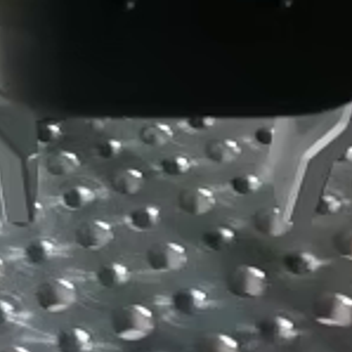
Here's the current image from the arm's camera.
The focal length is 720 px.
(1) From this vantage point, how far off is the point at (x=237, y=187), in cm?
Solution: It's 19.1 cm away.
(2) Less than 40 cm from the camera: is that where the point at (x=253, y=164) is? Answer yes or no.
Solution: Yes.
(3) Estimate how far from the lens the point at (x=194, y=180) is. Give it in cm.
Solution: It's 19.3 cm away.
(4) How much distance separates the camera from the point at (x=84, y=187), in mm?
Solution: It's roughly 193 mm from the lens.
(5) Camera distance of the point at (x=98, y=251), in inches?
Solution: That's 7.0 in.
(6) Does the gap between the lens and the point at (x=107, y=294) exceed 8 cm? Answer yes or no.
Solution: Yes.
